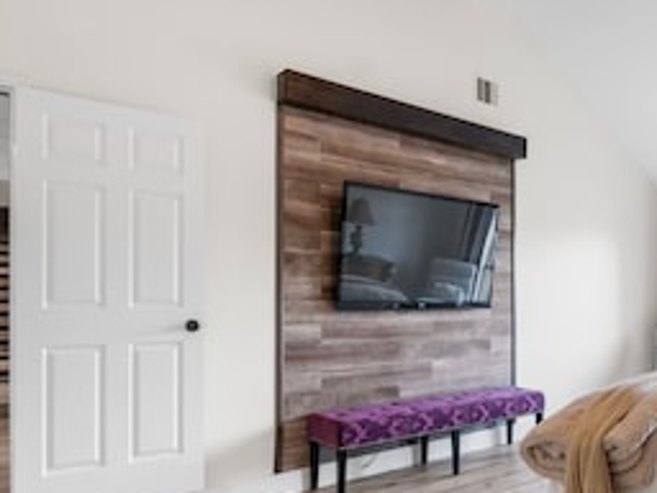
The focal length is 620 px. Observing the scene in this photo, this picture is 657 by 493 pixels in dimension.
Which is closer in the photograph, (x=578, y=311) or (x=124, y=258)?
(x=124, y=258)

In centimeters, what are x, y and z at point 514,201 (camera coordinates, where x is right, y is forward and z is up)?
(143, 458, 34)

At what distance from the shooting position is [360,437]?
10.9ft

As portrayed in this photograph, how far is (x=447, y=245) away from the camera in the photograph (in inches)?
163

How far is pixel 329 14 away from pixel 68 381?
2.43 m

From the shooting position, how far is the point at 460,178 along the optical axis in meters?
4.32

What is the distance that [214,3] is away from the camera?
3.65 metres

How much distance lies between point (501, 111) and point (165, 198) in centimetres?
249

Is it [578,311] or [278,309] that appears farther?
[578,311]

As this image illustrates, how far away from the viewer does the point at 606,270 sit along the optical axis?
16.9 feet

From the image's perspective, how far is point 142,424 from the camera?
3.21m

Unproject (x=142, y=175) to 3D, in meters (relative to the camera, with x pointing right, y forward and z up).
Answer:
(-0.79, 3.33, 0.31)

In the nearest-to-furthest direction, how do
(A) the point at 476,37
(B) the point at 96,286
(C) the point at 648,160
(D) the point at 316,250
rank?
(B) the point at 96,286, (D) the point at 316,250, (A) the point at 476,37, (C) the point at 648,160

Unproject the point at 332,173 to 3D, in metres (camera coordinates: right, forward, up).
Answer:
(0.08, 3.86, 0.42)

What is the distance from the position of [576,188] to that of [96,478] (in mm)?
3915

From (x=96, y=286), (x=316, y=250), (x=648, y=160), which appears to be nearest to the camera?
(x=96, y=286)

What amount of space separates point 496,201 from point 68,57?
8.68 ft

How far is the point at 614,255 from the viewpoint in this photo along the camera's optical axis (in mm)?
5225

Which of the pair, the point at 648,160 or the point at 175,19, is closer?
the point at 175,19

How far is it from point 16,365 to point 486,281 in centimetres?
270

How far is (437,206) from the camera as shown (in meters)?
4.10

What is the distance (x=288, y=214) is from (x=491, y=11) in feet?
7.50

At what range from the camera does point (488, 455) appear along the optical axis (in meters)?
4.03
